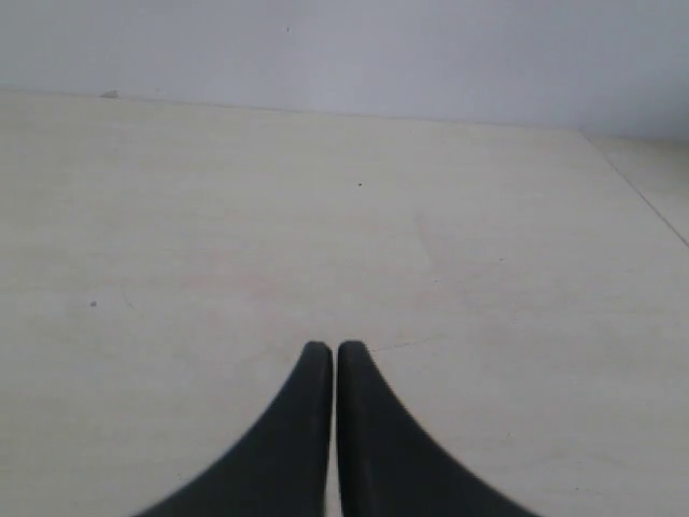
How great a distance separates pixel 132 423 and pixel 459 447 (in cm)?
17.1

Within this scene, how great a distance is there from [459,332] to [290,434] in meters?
0.292

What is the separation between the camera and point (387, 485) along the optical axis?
65 mm

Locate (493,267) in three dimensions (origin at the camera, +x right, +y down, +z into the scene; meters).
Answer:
(0.119, 0.024, 0.418)

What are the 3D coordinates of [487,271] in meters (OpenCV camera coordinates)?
(0.112, 0.027, 0.414)

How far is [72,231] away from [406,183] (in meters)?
0.293

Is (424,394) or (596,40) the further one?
(596,40)

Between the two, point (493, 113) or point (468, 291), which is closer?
point (468, 291)

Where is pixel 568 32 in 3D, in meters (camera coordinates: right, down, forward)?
(0.247, -0.223, 0.586)

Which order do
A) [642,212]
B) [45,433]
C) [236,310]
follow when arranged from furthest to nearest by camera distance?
[642,212] > [236,310] > [45,433]

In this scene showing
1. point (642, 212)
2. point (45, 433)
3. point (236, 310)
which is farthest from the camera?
point (642, 212)

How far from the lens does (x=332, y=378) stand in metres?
0.098

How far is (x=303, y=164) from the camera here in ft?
1.732

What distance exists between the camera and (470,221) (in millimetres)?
472

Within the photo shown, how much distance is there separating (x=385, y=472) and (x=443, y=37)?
577 mm

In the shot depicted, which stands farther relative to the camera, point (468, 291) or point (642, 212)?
point (642, 212)

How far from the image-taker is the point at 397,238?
43.8cm

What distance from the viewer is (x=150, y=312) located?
1.125 ft

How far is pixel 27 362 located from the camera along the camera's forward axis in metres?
0.303

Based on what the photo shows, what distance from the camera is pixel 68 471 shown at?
0.253m

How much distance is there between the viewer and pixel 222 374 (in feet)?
1.009

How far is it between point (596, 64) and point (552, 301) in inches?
13.96

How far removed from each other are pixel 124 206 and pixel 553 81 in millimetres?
489
